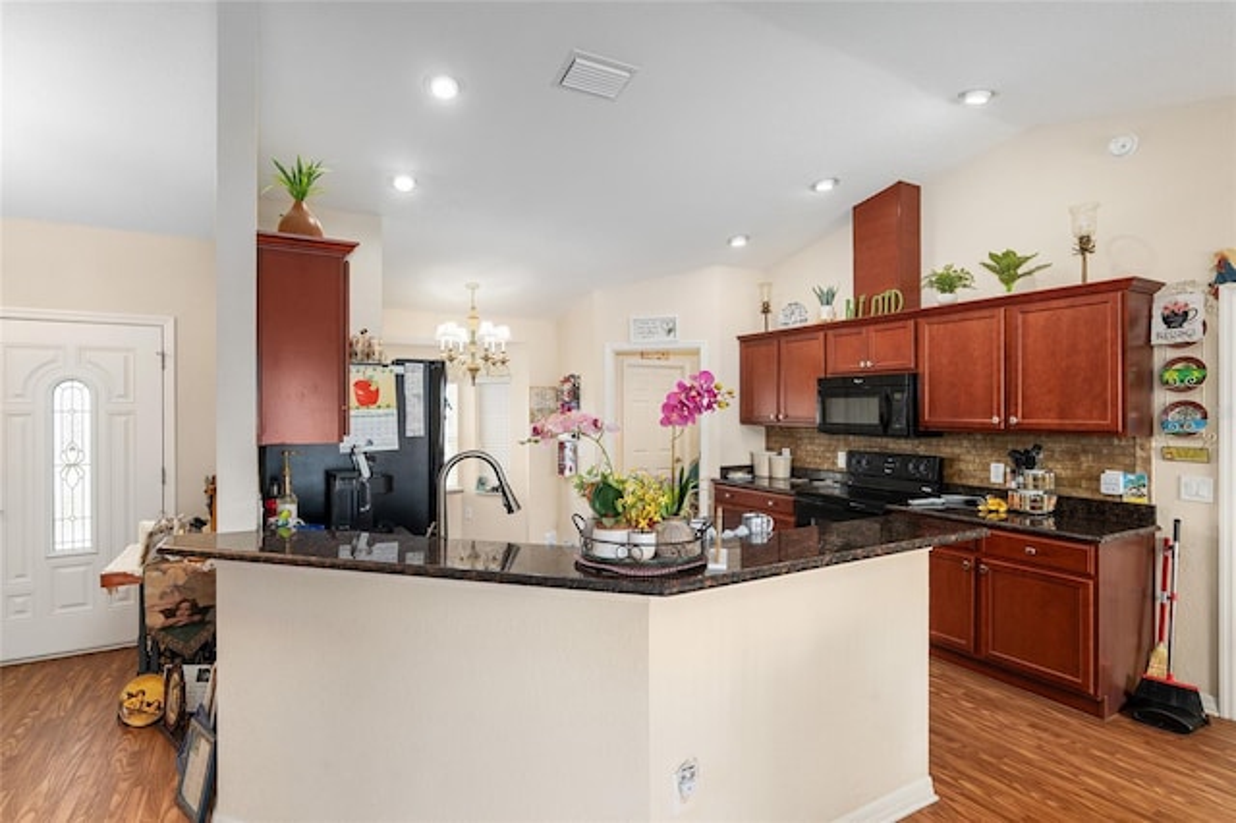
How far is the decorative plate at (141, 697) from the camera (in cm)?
305.5
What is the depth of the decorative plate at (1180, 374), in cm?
314.1
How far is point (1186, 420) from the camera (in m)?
3.14
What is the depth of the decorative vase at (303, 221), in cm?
247.5
